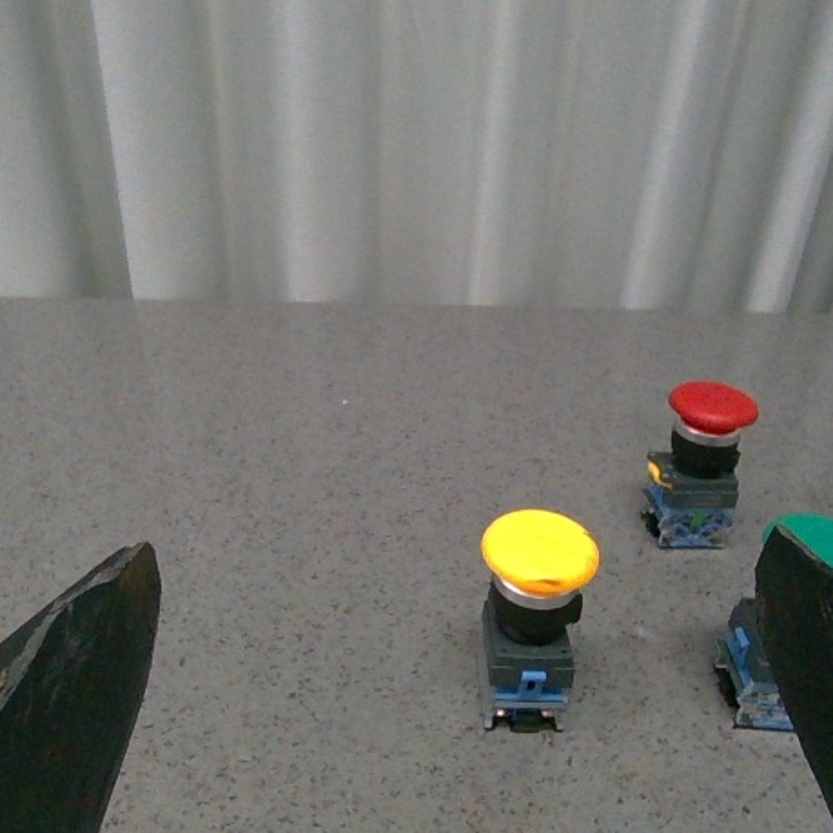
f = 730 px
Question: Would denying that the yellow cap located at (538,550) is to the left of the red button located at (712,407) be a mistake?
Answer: yes

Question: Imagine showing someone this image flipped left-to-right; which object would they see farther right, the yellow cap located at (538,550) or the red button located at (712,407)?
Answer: the yellow cap

